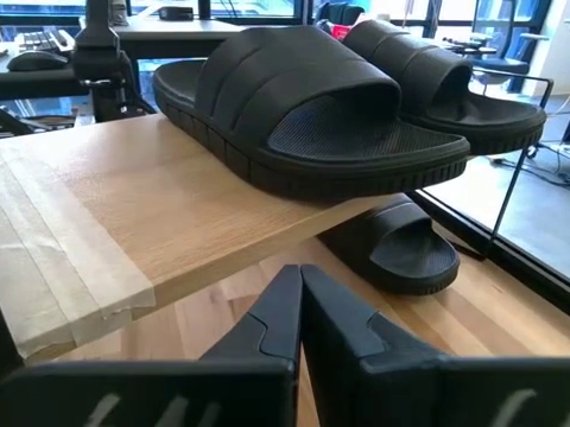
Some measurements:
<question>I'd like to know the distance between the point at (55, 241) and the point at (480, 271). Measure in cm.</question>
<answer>38.3 centimetres</answer>
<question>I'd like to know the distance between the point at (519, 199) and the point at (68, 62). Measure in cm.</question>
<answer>309.2 centimetres</answer>
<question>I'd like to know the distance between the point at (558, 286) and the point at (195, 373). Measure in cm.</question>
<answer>41.2 centimetres</answer>
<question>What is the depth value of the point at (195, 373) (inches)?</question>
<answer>1.4 inches</answer>
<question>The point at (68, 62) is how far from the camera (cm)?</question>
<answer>95.2 centimetres</answer>
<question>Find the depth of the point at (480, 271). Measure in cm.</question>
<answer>39.6 centimetres</answer>
